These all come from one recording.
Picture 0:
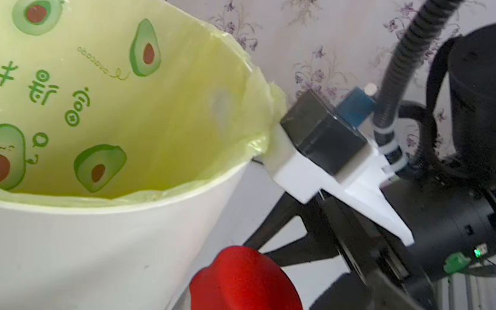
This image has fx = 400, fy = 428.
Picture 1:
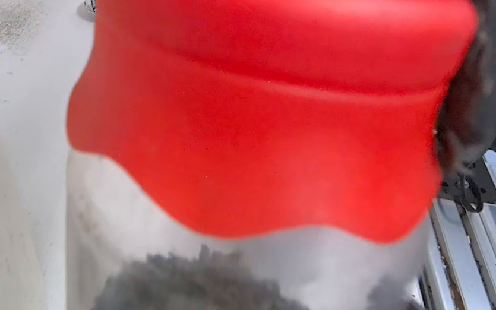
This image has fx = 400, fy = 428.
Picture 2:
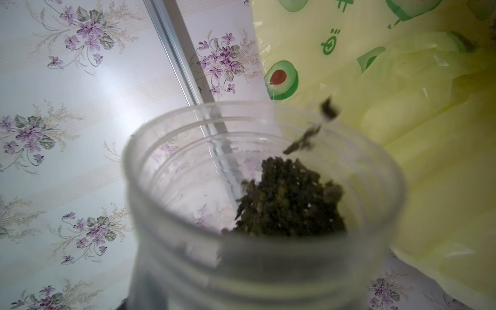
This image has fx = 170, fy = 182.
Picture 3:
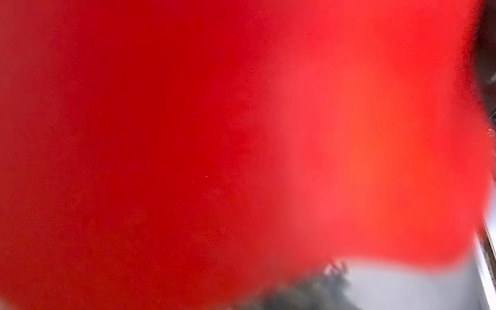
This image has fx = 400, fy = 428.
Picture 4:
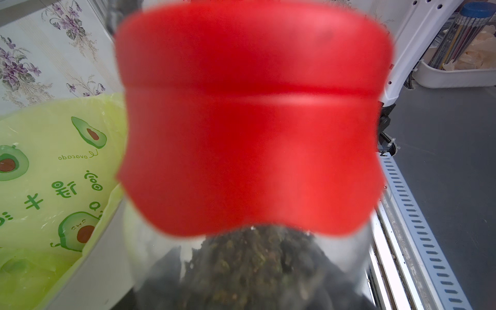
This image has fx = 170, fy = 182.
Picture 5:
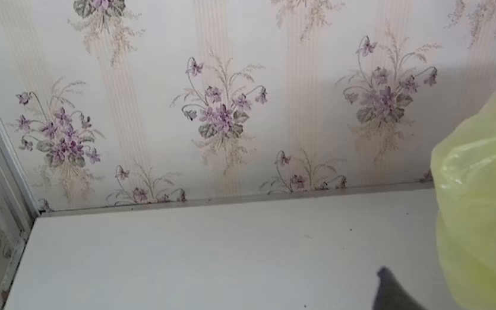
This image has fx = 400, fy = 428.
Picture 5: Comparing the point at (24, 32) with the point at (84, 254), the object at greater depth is the point at (84, 254).
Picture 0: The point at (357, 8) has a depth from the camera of 0.767 meters.
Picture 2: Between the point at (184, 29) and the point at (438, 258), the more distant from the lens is the point at (184, 29).
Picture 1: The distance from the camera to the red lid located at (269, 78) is 0.055 meters.
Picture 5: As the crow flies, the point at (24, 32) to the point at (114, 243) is 0.284 meters.
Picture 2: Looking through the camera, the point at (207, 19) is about 0.363 meters away.
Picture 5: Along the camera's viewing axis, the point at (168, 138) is 0.529 meters out.
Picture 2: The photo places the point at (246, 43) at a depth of 0.392 meters.
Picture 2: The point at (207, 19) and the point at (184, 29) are 0.051 meters apart.
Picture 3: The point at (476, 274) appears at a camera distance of 0.418 meters.
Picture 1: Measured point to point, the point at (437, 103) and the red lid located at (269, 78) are 0.031 meters apart.
